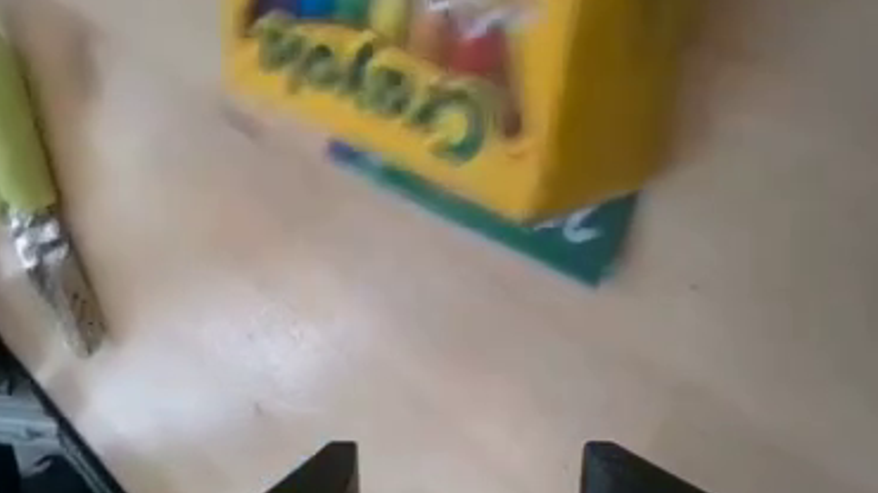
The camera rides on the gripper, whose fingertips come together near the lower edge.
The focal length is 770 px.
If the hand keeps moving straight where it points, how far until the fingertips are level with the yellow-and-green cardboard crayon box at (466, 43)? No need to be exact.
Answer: Around 11 mm to go.
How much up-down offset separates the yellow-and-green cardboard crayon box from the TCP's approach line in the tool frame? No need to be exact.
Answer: Moving 57 mm up aligns it.
